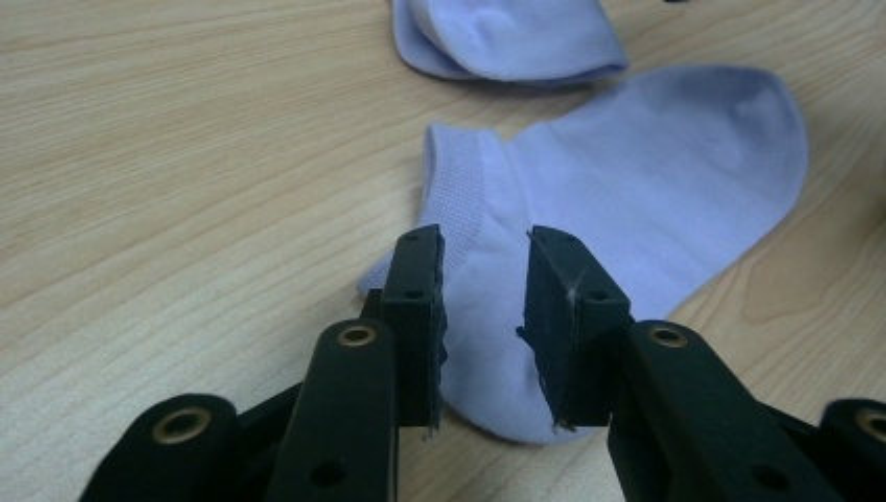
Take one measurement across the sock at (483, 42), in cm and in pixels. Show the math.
True span ≈ 8.9 cm
Edges: (395, 42), (617, 42)
Span in the image = 617 - 395 = 222 px
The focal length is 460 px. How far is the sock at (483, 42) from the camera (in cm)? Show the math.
Distance = focal length · true span / span in the image = 460 · 8.9 / 222 = 18.4 cm
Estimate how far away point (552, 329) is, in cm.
8.4
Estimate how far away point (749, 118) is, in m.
0.187
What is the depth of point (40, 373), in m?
0.105
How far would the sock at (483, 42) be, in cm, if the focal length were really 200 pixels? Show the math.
Distance = focal length · true span / span in the image = 200 · 8.9 / 222 = 8.0 cm
